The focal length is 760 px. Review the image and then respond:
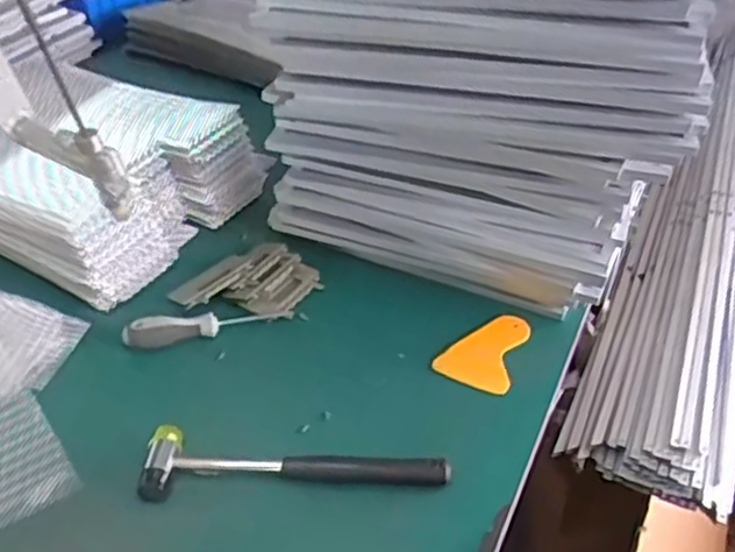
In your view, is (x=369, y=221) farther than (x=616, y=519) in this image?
No

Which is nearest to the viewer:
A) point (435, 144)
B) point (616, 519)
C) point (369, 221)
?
point (435, 144)

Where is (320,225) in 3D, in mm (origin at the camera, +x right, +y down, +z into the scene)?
(-50, -53, 802)

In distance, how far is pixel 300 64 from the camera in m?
0.632

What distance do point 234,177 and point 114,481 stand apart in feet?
1.278

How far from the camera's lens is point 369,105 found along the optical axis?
0.648 metres

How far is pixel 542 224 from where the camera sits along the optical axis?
70.6 cm

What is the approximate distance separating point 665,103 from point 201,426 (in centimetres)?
46.1

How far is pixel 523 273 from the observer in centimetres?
72.1

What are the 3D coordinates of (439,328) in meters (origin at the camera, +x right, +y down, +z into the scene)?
(0.070, 0.052, 0.743)

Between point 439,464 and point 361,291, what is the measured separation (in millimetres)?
235

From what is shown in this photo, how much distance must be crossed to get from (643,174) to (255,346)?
38.1 centimetres

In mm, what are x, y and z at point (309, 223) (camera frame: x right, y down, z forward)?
(-61, -56, 803)

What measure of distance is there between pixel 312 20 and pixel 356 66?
5.0 cm

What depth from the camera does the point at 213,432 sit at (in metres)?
0.658

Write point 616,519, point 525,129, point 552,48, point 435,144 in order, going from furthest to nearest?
point 616,519 → point 435,144 → point 525,129 → point 552,48

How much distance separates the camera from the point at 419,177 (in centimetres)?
72.4

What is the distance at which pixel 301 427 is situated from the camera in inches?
25.98

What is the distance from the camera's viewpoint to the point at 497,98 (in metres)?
0.609

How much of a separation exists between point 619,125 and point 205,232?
1.538 ft

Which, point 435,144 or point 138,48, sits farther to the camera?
point 138,48

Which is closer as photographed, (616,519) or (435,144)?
(435,144)

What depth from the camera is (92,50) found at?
122.6 centimetres
